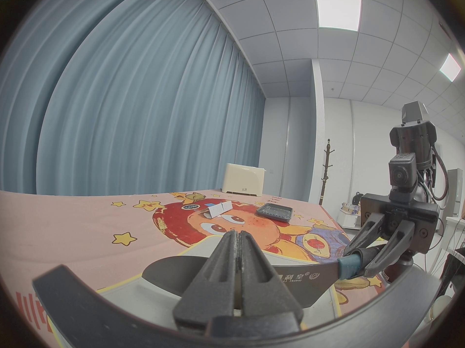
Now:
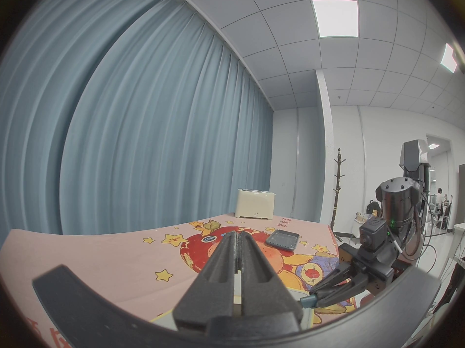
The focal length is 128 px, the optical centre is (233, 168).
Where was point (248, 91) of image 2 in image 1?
[241, 74]
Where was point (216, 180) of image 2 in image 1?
[203, 160]
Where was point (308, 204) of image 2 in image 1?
[295, 192]
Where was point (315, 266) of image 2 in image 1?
[317, 237]
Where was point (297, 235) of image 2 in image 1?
[290, 209]
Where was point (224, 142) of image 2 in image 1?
[214, 122]
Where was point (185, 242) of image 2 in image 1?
[162, 208]
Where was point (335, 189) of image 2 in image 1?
[322, 178]
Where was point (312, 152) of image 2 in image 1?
[301, 141]
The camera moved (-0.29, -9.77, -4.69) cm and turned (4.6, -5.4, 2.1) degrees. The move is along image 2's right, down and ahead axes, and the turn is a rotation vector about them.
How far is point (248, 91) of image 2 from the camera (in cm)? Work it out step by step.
Same point in image 1: (241, 74)
Lens distortion: too large to triangulate
Depth by eye ~ 190.3 cm
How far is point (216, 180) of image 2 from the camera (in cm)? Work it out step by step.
Same point in image 1: (203, 160)
Lens distortion: small
With the camera's turn undone = (203, 160) rotated by (-4.6, 5.4, -2.1) degrees = (215, 171)
Shift in y = 171 - 180 = -9 px, too small to triangulate
Depth by eye ~ 138.2 cm
